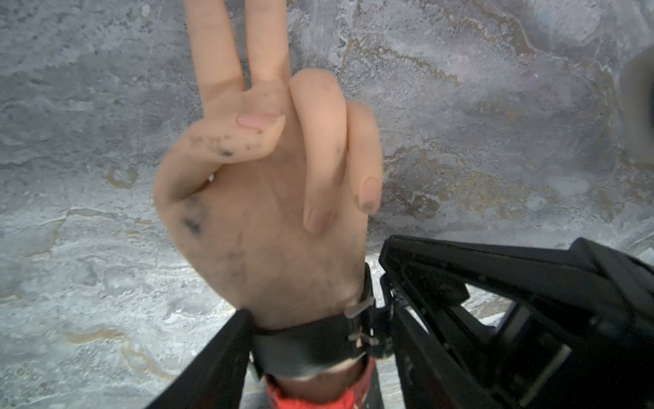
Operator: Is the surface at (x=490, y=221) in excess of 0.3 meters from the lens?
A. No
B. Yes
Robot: A. No
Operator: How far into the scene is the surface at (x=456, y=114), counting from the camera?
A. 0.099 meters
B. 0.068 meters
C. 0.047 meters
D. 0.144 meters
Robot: D. 0.144 meters
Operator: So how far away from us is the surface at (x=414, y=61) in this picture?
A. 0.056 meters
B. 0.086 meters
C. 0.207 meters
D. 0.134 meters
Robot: D. 0.134 meters
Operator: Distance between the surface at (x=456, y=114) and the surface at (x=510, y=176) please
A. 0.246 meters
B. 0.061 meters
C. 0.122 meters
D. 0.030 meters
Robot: B. 0.061 meters
